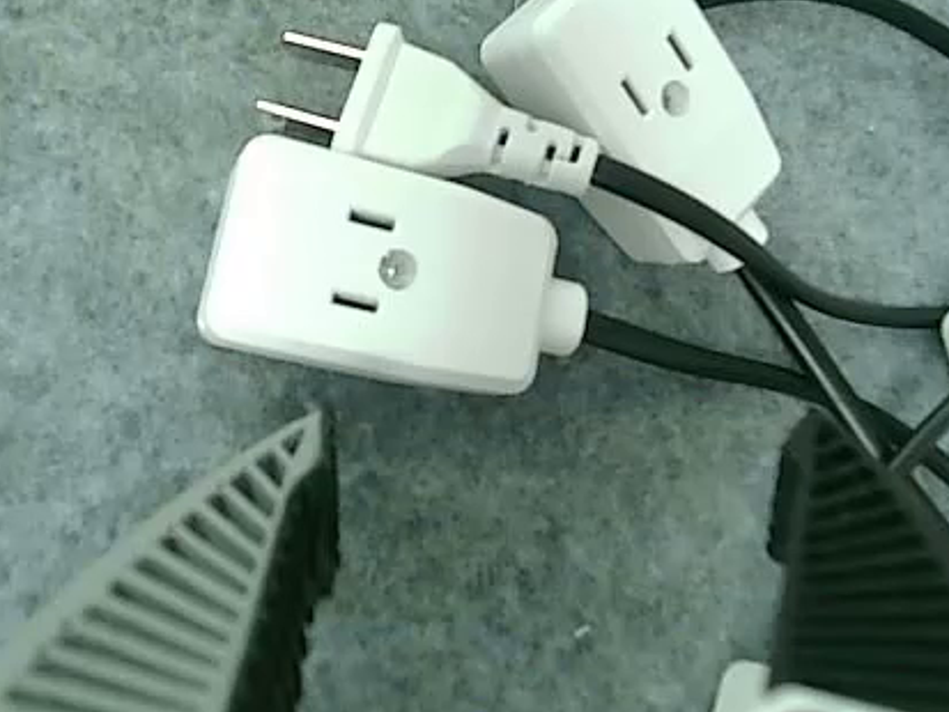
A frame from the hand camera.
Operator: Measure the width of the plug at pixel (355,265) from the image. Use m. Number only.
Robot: 0.030
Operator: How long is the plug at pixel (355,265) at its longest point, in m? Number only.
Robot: 0.057
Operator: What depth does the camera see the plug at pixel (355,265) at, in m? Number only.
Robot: 0.147
